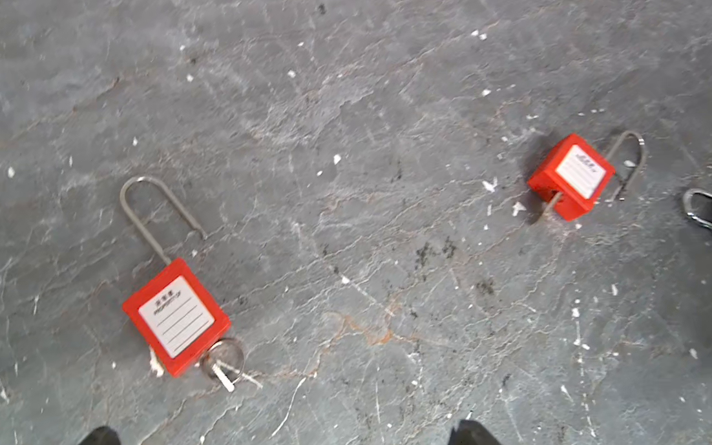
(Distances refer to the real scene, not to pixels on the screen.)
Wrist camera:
[request] Distance between the point at (84, 134) and the point at (201, 55) please
Use a full sentence.
[reply] A straight line from the point at (84, 134) to the point at (201, 55) would be 3.7 in long.
[request] How far from the camera would you say the point at (73, 367) is? Tell me briefly.
[reply] The depth at the point at (73, 367) is 8.3 in.
[request] From this vantage point, how far off is the point at (73, 349)? Use a full sentence.
[reply] From the viewpoint of this photo, the point at (73, 349) is 8.4 in away.
